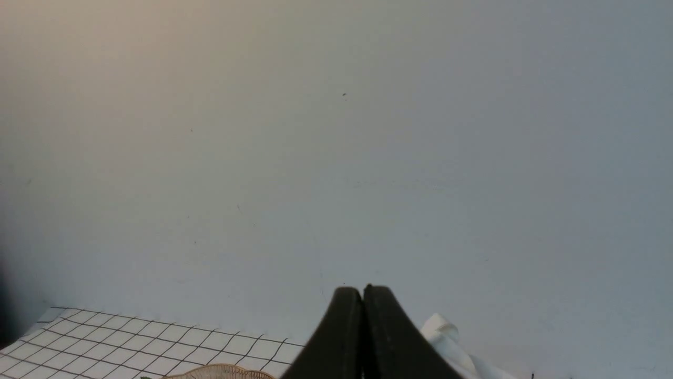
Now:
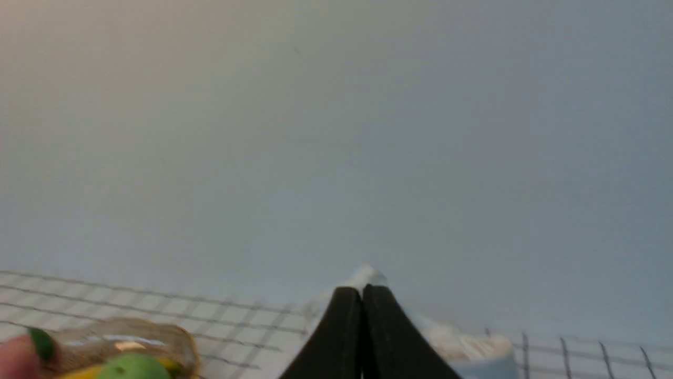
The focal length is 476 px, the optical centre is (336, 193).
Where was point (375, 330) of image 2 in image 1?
on the gripper
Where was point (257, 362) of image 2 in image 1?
out of view
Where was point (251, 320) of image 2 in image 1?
hidden
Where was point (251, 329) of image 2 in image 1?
hidden
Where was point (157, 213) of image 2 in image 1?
[243, 262]
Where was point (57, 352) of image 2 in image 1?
out of view
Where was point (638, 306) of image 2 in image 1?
out of view
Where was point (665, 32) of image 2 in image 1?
out of view
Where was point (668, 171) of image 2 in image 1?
out of view
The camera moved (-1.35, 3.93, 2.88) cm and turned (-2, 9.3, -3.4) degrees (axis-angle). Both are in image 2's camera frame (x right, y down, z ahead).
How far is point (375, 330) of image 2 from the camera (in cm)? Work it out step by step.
Match in image 1: it moves with the camera, so can't triangulate
Depth by eye ≈ 8.6 cm
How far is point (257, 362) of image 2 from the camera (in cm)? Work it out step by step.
Match in image 1: out of view, so can't triangulate
Depth by eye ≈ 54.0 cm
